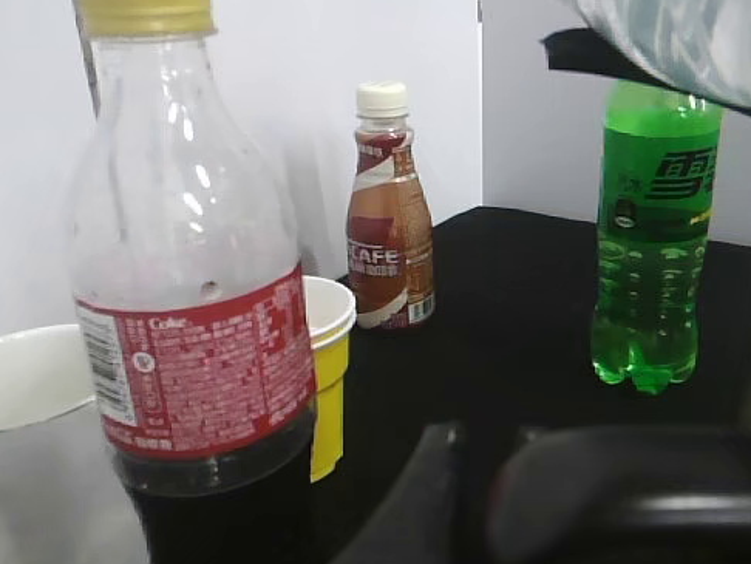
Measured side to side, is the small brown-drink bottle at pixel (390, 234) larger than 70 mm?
No.
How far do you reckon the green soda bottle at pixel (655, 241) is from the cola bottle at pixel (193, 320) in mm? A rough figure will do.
Around 246 mm.
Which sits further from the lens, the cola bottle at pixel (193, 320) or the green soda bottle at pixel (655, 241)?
The green soda bottle.
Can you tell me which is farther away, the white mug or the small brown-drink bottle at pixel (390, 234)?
The small brown-drink bottle.
